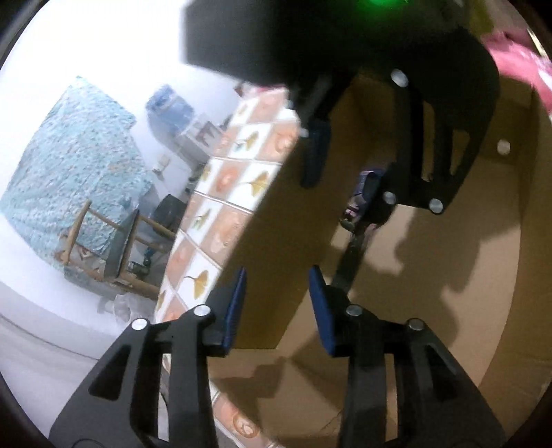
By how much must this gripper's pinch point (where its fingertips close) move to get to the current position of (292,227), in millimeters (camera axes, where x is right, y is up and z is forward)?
(13, 27, 52)

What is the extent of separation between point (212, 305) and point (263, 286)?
0.318 feet

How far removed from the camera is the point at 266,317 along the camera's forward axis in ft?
0.609

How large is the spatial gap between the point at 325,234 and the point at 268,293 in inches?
3.32

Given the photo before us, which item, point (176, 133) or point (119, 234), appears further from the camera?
point (176, 133)

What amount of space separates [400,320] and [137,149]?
1.777m

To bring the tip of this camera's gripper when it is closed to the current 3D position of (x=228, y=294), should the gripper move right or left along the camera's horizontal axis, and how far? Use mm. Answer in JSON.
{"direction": "left", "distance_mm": 22}

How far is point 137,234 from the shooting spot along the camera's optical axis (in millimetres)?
1281

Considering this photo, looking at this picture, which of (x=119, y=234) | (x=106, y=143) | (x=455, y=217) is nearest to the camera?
(x=455, y=217)

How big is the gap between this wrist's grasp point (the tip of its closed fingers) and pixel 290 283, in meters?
0.072

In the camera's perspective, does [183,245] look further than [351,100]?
Yes

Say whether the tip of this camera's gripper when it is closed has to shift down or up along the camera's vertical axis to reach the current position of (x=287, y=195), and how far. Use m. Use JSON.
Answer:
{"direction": "up", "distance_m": 0.054}

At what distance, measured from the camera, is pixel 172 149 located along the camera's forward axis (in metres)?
1.533

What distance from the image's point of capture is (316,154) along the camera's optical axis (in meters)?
0.144

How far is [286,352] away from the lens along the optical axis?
0.632 feet

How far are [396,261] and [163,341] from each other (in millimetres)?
198

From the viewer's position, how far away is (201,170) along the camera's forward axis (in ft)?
5.571

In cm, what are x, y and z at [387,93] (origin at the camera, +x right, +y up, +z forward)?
(11.7, 13.5, 17.4)

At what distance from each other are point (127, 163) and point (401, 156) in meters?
1.741

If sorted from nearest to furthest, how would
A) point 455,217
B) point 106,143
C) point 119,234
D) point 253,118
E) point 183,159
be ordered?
point 455,217 → point 253,118 → point 119,234 → point 106,143 → point 183,159

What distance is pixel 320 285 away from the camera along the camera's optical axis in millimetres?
96

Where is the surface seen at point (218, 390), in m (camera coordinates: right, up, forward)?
(-0.037, -0.106, 0.095)

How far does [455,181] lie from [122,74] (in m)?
1.926

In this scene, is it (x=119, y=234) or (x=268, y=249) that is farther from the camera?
(x=119, y=234)

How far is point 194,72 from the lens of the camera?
1399 millimetres

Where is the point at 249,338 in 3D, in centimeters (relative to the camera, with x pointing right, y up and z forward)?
(-2.6, -11.3, 17.6)
